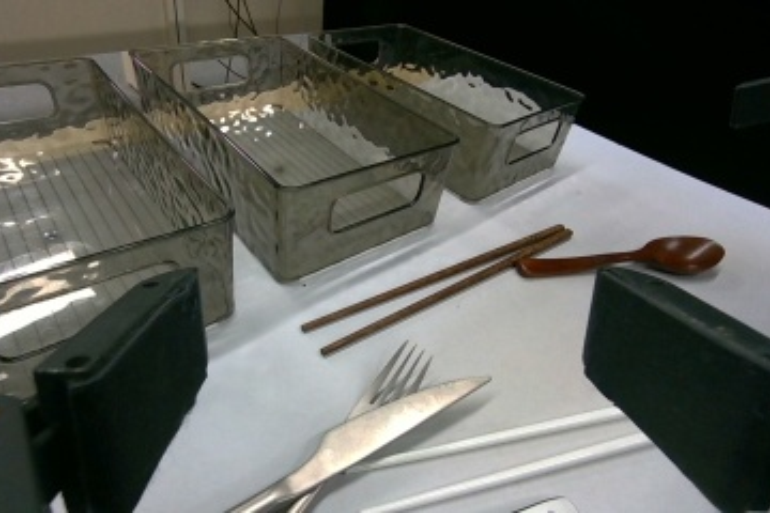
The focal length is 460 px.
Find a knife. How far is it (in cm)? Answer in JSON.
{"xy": [353, 439], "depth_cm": 22.4}
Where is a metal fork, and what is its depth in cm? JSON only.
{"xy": [392, 385], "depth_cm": 25.9}
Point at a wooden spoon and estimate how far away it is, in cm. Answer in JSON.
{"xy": [679, 255], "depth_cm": 36.5}
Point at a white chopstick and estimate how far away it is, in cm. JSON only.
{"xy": [632, 443], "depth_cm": 25.1}
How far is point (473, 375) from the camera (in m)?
0.274
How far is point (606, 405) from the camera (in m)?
0.268
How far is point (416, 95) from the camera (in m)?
0.416
